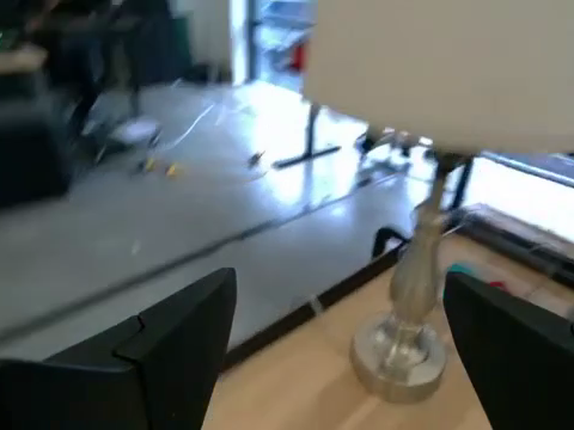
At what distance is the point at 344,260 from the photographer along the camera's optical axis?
222.7 cm

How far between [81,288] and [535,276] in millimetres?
1932

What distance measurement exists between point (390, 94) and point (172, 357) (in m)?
0.24

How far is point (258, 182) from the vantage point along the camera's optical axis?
9.933 feet

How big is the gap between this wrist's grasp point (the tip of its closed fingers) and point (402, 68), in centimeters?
19.6

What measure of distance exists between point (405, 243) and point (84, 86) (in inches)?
140.17

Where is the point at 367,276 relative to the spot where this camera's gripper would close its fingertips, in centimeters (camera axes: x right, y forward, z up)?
(13.1, 58.3, -9.1)

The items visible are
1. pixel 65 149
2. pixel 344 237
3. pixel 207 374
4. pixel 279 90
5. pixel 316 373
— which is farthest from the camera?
pixel 279 90

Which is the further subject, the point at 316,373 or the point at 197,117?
the point at 197,117

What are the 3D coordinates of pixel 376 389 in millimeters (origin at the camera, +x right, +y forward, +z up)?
(115, 491, -226)

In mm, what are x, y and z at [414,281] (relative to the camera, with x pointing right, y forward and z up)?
(147, 440, -77)

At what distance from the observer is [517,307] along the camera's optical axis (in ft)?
0.25

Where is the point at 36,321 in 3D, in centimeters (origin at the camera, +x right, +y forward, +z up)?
(-110.4, 173.4, -47.3)

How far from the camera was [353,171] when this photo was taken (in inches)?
129.84

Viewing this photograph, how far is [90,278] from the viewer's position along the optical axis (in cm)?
199.4

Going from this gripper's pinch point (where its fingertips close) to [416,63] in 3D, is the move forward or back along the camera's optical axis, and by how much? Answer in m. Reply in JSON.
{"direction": "forward", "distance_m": 0.139}

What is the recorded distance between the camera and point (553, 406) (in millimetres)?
63

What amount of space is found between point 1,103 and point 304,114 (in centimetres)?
259.7

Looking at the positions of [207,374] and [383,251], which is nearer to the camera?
[207,374]

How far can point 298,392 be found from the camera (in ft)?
1.63

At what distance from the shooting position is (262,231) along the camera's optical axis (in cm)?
244.7

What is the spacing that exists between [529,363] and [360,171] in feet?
10.87

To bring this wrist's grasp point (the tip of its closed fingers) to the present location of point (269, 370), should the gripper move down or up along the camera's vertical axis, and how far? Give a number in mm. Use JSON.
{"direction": "down", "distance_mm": 192}

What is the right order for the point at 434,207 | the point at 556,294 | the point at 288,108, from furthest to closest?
the point at 288,108, the point at 556,294, the point at 434,207

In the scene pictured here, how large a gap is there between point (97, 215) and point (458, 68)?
2.64 m

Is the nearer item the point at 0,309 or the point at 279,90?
the point at 0,309

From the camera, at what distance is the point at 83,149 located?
11.140 ft
